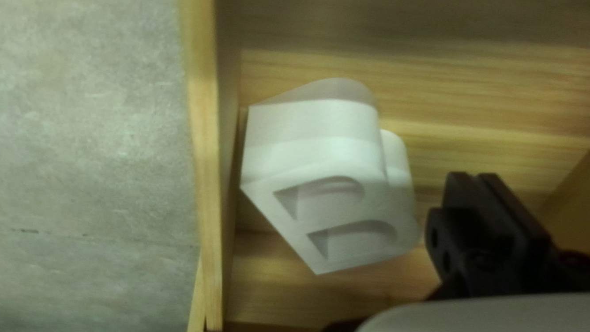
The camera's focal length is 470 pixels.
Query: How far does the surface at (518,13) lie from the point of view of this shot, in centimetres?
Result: 15.2
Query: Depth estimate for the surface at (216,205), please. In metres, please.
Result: 0.124
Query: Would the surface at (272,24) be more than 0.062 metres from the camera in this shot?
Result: Yes.
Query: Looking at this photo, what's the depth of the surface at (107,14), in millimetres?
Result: 165
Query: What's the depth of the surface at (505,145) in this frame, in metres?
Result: 0.195
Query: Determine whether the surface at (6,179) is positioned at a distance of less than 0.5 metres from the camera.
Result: Yes.
